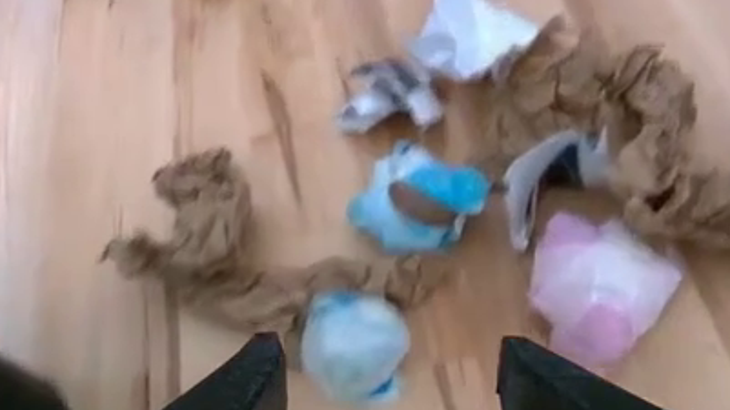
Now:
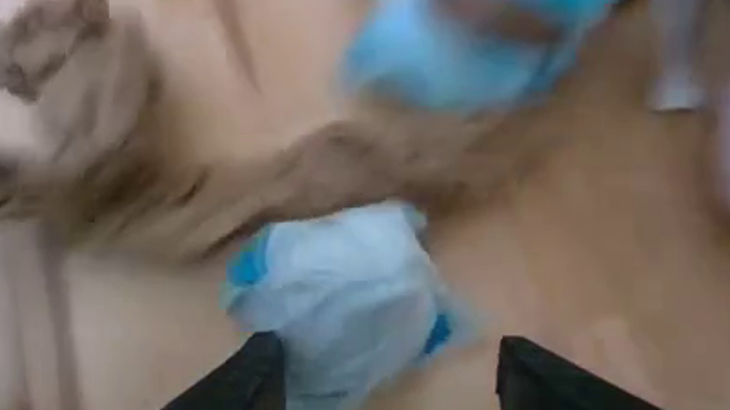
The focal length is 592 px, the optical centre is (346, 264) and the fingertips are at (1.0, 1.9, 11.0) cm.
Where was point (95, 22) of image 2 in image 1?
[221, 173]
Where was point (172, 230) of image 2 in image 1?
[239, 305]
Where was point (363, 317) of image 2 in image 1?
[365, 355]
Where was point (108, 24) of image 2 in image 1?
[228, 175]
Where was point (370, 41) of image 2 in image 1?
[360, 204]
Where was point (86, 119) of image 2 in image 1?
[206, 230]
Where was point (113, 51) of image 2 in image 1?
[232, 197]
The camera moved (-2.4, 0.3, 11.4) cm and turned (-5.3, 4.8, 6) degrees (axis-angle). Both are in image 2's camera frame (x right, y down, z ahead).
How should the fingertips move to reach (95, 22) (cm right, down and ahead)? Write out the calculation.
In image 1: (221, 173)
Lens distortion: small
Corrected for the turn = (221, 173) rotated by (5.3, -4.8, -6) degrees = (153, 130)
Shift in y = 130 - 22 = 108 px
Pixels from centre = 130 - 264 = -134 px
Depth = (focal length × move down - pixels from centre × move ahead) / shift = (592 × 0.3 - (-134) × 11.4) / 108 = (177.6 - (-1527.6)) / 108 = 1705.2 / 108 = 15.8 cm
Right of the camera = (x - centre x) × depth / focal length = (95 - 346) × 15.8 / 592 = -6.7 cm
Down from the camera = (y - centre y) × depth / focal length = (22 - 264) × 15.8 / 592 = -6.5 cm
From the fingertips = (right, down, depth) - fingertips = (-6.7, -6.5, 15.8) - (1.0, 1.9, 11.0) = (-7.7, -8.4, 4.8) cm
Between the fingers? no
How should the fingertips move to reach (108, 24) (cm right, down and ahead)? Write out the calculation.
In image 1: (228, 175)
Lens distortion: small
Corrected for the turn = (228, 175) rotated by (5.3, -4.8, -6) degrees = (161, 132)
Shift in y = 132 - 24 = 108 px
Pixels from centre = 132 - 264 = -132 px
Depth = (focal length × move down - pixels from centre × move ahead) / shift = (592 × 0.3 - (-132) × 11.4) / 108 = (177.6 - (-1504.8)) / 108 = 1682.4 / 108 = 15.6 cm
Right of the camera = (x - centre x) × depth / focal length = (108 - 346) × 15.6 / 592 = -6.3 cm
Down from the camera = (y - centre y) × depth / focal length = (24 - 264) × 15.6 / 592 = -6.3 cm
From the fingertips = (right, down, depth) - fingertips = (-6.3, -6.3, 15.6) - (1.0, 1.9, 11.0) = (-7.3, -8.2, 4.6) cm
Between the fingers? no
